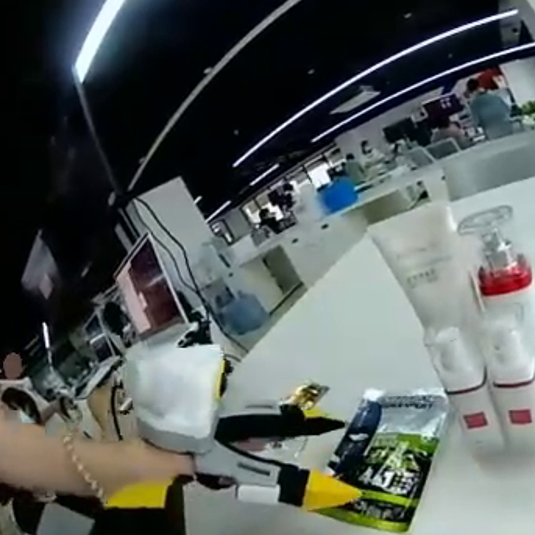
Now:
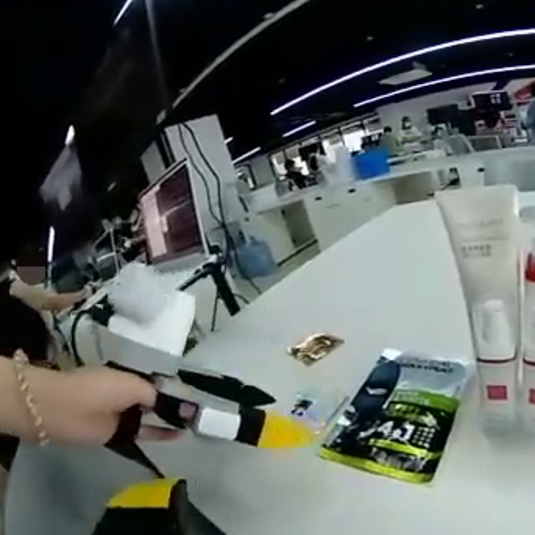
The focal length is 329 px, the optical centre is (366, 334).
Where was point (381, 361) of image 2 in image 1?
[363, 403]
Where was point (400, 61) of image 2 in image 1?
[346, 87]
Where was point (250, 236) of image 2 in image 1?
[237, 291]
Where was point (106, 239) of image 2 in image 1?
[94, 321]
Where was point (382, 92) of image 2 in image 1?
[337, 122]
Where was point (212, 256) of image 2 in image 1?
[193, 324]
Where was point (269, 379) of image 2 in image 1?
hidden
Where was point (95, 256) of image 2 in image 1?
[88, 338]
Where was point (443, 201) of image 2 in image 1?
[378, 235]
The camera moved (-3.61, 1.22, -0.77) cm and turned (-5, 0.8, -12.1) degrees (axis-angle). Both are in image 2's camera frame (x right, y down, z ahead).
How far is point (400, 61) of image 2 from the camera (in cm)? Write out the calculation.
Same point in image 1: (346, 87)
Lens distortion: too large to triangulate
Depth: about 363.3 cm
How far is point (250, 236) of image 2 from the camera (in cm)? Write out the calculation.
Same point in image 1: (237, 291)
Lens distortion: too large to triangulate
Depth: about 351.4 cm
